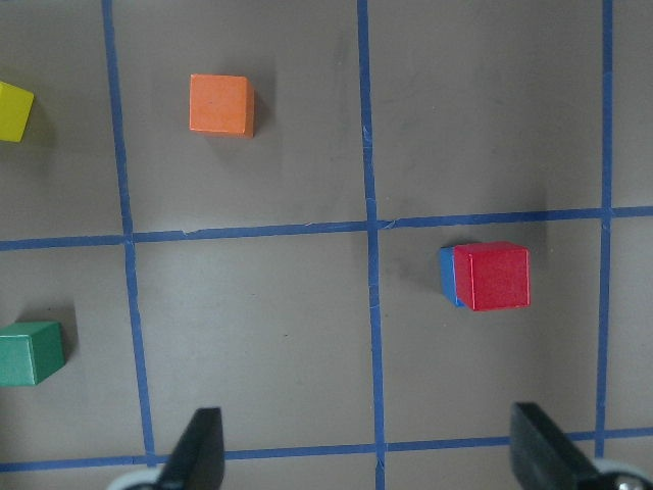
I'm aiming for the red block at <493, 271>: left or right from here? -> right
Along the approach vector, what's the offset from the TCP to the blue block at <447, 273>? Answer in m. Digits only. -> 0.297
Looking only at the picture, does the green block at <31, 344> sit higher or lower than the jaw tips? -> Higher
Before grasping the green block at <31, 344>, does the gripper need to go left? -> Yes
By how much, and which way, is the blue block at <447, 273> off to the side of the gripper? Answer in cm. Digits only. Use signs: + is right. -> 10.2
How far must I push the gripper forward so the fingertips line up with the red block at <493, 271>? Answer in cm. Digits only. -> 22.7
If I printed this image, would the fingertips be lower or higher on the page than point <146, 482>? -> Higher
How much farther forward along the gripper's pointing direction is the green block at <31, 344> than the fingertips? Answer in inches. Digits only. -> 10.9
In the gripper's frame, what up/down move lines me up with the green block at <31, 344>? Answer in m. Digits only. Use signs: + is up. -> -0.061
